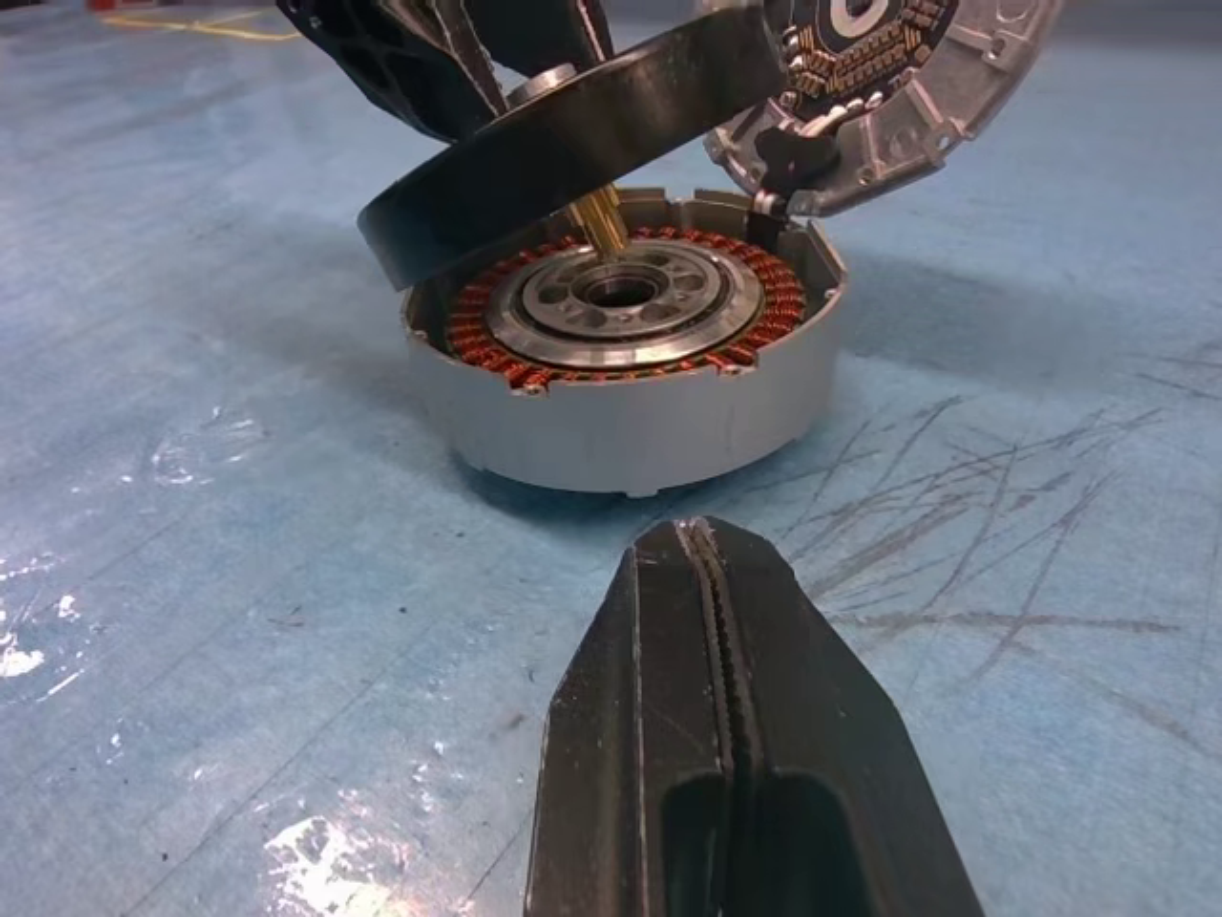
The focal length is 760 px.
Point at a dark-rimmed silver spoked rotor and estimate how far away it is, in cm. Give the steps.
Pixel: (575, 144)
Endpoints: (547, 93), (598, 188)
Apparent size = sqrt((598 - 547)^2 + (188 - 93)^2) = 108 px
Real size ≈ 1.6 cm
Depth = focal length * real size / apparent size = 760 * 1.6 / 108 = 11.3 cm
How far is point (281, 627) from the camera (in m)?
0.14
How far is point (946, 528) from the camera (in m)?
0.14
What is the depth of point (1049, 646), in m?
0.12
